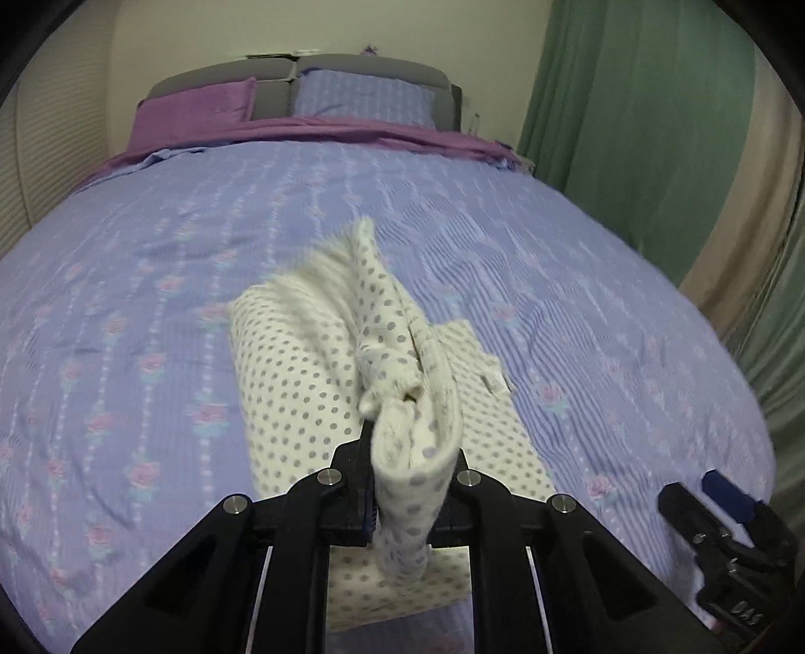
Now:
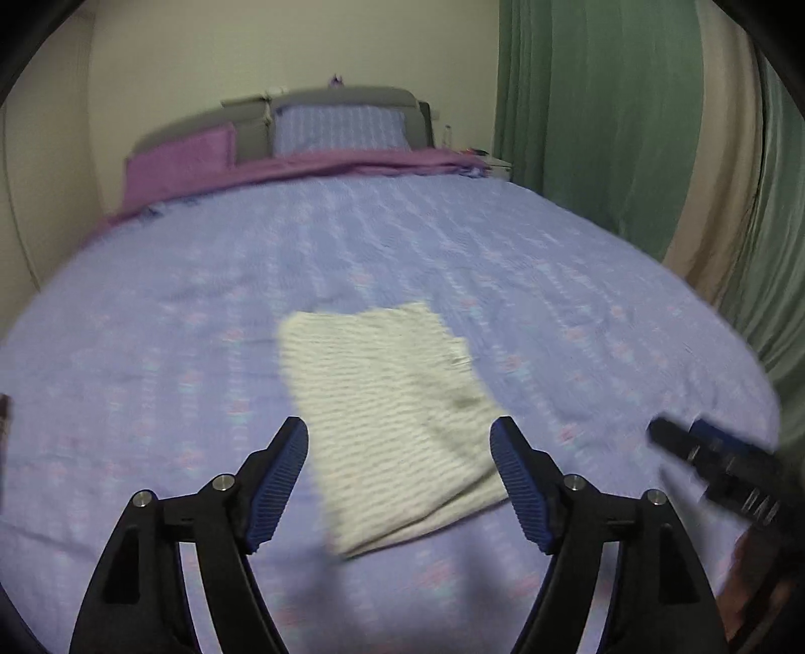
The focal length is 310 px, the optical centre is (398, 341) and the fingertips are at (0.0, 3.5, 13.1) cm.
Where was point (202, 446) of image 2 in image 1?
[159, 460]
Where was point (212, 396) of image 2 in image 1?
[179, 393]
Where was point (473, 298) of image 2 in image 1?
[510, 306]
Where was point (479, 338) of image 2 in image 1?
[516, 357]
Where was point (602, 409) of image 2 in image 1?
[634, 460]
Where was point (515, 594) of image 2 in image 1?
out of view
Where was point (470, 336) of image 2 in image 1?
[505, 354]
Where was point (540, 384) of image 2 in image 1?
[576, 424]
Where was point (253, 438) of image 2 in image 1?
[220, 461]
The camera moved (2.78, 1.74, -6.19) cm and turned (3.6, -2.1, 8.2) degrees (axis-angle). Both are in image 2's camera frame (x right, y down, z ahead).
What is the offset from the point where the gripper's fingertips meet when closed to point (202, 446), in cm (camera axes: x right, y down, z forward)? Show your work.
Match in image 1: (159, 460)
Lens distortion: too large to triangulate
Estimated depth ≈ 20.0 cm
Right of the camera ≈ -15.6 cm
Down from the camera ≈ 8.4 cm
Offset = (right, down, depth) - fingertips = (-15.6, 8.4, 20.0) - (0.0, 3.5, 13.1) = (-15.6, 4.9, 6.9) cm
Would the fingertips close on that exact spot? no
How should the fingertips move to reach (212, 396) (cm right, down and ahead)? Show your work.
Match in image 1: (179, 393)
Lens distortion: too large to triangulate
Estimated depth ≈ 23.4 cm
Right of the camera ≈ -16.4 cm
Down from the camera ≈ 4.9 cm
Offset = (right, down, depth) - fingertips = (-16.4, 4.9, 23.4) - (0.0, 3.5, 13.1) = (-16.4, 1.4, 10.3) cm
Would the fingertips close on that exact spot? no
